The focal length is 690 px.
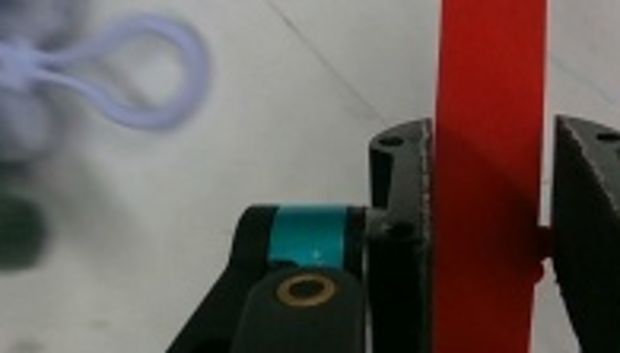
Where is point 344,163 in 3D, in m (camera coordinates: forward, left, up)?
(0.154, -0.008, 0.003)

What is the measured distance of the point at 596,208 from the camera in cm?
7.9

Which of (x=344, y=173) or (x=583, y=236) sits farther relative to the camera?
(x=344, y=173)

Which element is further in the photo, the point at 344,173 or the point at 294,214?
the point at 344,173

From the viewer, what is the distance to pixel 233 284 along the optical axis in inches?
3.21

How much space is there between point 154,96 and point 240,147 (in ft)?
0.09

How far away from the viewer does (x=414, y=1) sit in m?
0.15

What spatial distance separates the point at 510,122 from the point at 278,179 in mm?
82

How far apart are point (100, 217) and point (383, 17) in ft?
0.27

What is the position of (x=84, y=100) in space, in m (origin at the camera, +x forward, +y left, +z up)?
(0.181, 0.055, 0.019)

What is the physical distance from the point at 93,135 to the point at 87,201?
1.6 cm

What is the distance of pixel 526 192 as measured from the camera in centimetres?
8.5

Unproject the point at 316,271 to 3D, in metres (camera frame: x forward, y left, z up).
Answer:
(0.071, -0.001, -0.010)

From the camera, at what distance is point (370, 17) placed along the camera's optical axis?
157mm

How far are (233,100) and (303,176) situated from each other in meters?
0.03

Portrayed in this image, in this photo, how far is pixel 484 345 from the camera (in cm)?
8.6

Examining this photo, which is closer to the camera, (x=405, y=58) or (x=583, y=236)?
(x=583, y=236)

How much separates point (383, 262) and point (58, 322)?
0.12 metres

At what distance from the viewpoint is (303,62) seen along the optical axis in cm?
16.1

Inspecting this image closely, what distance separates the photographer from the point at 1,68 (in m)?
0.17

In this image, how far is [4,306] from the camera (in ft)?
0.59
